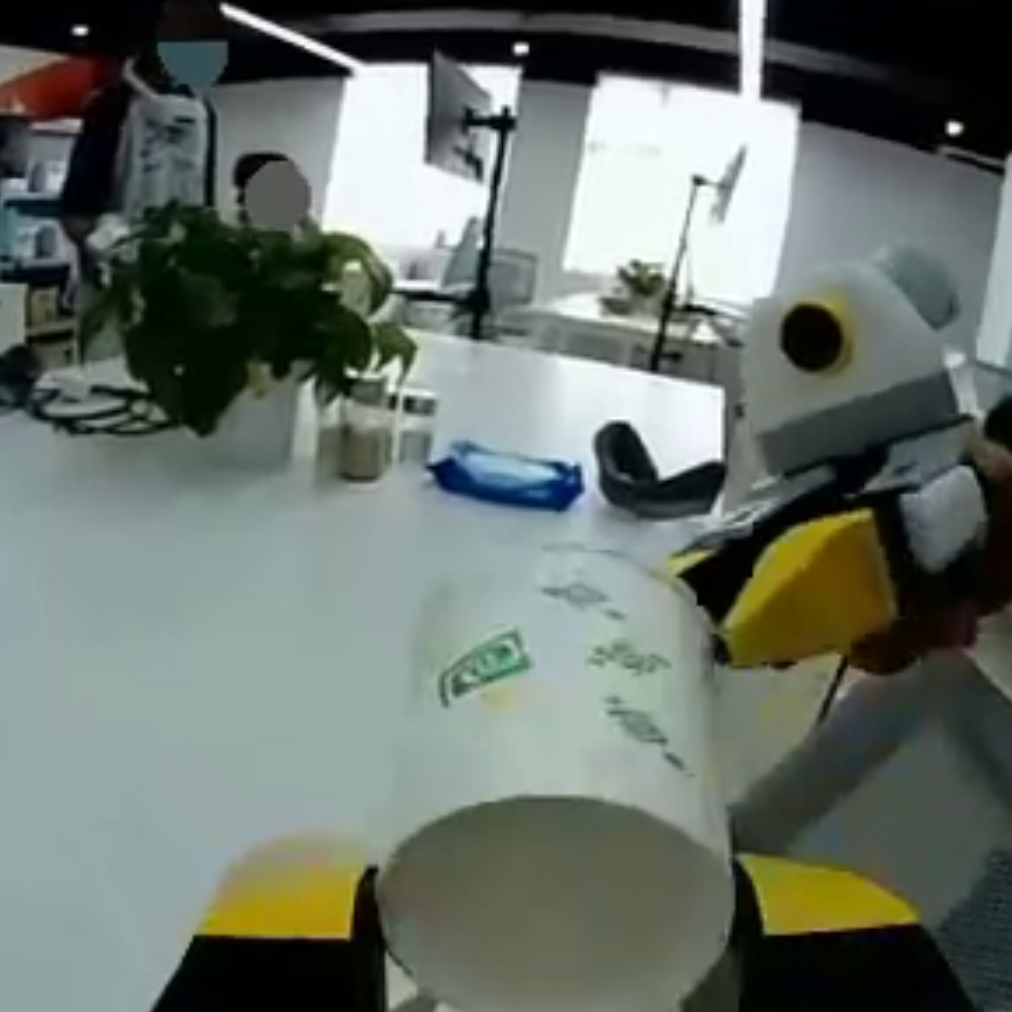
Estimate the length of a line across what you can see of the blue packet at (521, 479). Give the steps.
Physical size ≈ 17.7 cm
Endpoints: (433, 461), (583, 492)
Apparent size = √((583 - 433)² + (492 - 461)²) = 153 px
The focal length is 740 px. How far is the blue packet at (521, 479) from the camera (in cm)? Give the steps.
Depth = focal length · physical size / apparent size = 740 · 17.7 / 153 = 85.6 cm
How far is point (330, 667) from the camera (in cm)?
48.2
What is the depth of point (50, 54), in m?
3.981
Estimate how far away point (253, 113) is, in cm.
551.4
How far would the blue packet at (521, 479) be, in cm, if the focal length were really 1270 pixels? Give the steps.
Depth = focal length · physical size / apparent size = 1270 · 17.7 / 153 = 146.9 cm
